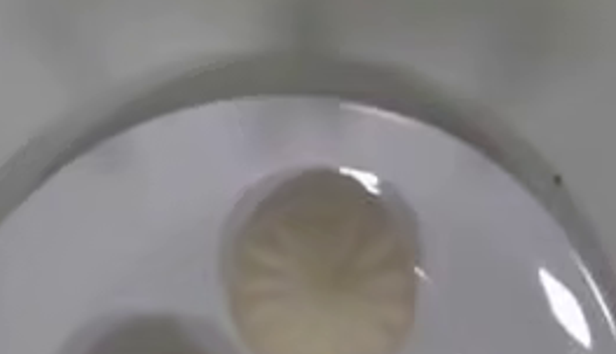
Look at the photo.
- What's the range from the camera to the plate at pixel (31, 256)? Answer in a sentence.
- It's about 303 mm away.
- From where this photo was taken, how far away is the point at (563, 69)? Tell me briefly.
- Estimated at 366 mm.
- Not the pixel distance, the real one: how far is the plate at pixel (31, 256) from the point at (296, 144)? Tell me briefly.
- Roughly 117 mm in a straight line.
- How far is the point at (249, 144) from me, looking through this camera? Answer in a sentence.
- The depth is 316 mm.
